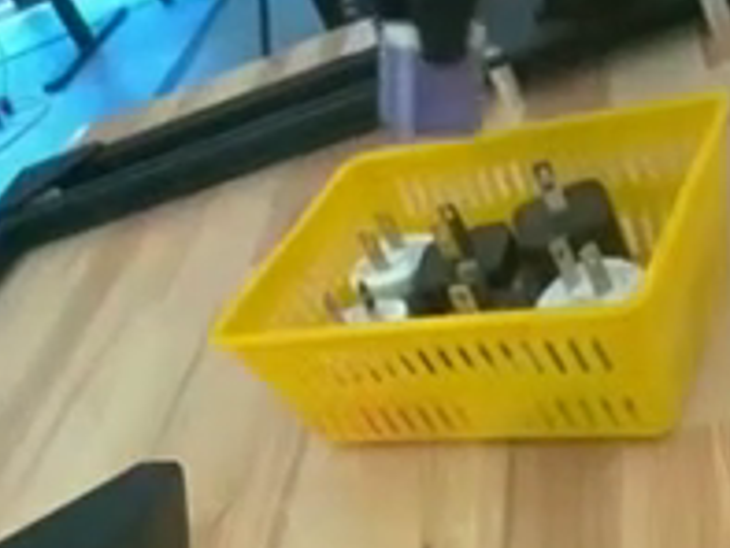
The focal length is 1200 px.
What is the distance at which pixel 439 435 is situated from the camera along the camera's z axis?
38.0 cm

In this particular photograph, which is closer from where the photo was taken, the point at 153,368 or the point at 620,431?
the point at 620,431

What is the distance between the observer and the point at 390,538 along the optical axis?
1.181ft

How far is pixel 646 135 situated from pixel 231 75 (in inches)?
18.31

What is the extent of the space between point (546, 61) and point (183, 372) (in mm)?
240

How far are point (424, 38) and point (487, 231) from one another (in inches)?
3.08

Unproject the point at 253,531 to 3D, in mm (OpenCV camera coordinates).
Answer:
(-36, 84, 392)

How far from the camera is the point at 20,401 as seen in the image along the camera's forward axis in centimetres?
55.1

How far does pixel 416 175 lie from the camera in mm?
446

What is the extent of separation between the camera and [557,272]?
0.369 m

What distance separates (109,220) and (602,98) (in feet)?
0.984

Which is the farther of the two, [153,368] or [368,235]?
[153,368]

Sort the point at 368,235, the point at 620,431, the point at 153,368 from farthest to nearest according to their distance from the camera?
the point at 153,368 → the point at 368,235 → the point at 620,431

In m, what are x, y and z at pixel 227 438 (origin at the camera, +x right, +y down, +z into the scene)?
(-0.050, 0.061, 0.448)

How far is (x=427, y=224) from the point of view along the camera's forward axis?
0.449m

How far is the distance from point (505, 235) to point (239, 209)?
0.868ft

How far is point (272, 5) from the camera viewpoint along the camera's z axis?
12.662ft

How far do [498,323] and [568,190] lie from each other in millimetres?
88

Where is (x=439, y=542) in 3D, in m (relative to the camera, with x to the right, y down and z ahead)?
(0.022, 0.078, 0.349)

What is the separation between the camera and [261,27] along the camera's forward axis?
12.213 feet

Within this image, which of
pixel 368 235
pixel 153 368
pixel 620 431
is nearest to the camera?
pixel 620 431

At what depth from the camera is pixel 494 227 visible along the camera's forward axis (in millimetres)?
399
